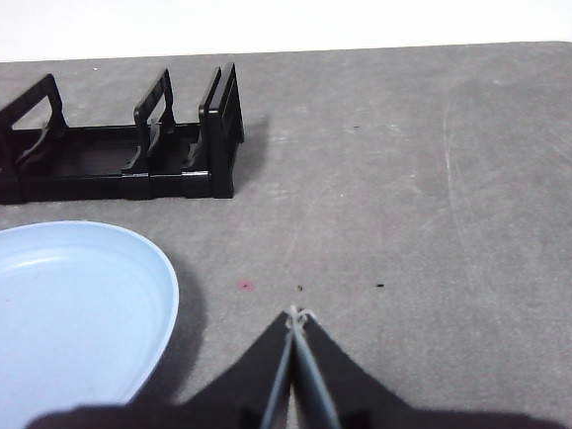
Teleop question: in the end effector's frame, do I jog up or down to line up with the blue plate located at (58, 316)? down
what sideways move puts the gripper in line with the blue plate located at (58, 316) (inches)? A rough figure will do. left 6
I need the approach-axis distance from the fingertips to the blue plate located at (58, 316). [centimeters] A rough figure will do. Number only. 13
